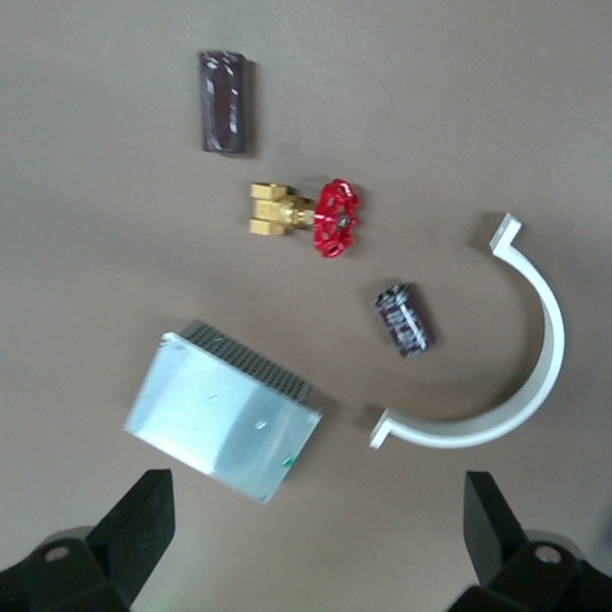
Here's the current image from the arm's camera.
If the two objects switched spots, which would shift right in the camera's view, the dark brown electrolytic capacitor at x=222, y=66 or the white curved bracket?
The dark brown electrolytic capacitor.
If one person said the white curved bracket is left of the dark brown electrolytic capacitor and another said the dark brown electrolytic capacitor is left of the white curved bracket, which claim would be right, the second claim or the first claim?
The second claim.
